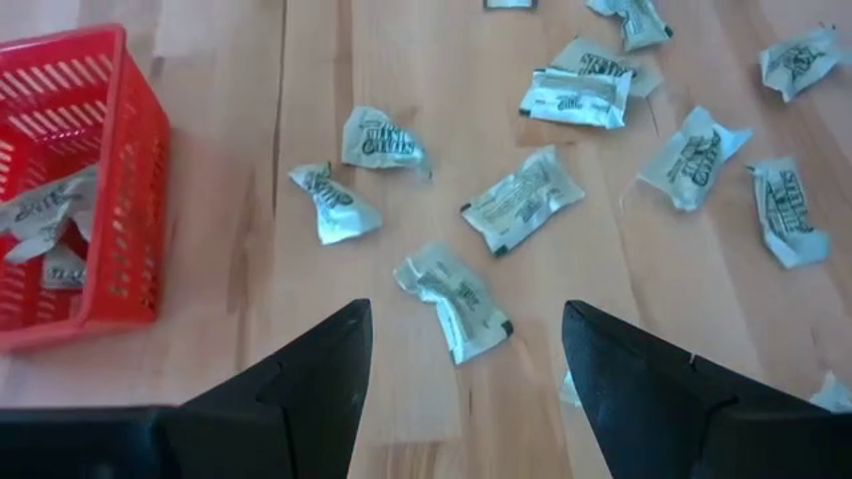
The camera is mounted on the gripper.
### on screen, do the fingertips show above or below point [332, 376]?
above

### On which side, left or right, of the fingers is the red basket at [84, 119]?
left

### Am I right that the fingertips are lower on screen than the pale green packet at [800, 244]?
yes

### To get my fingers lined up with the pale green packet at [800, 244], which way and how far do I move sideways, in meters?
0.160 m right

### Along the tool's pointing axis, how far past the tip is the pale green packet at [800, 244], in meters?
0.088 m

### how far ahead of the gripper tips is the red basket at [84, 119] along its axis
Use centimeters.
15.7 cm

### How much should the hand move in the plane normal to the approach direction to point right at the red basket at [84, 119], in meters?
0.209 m left, 0.039 m up

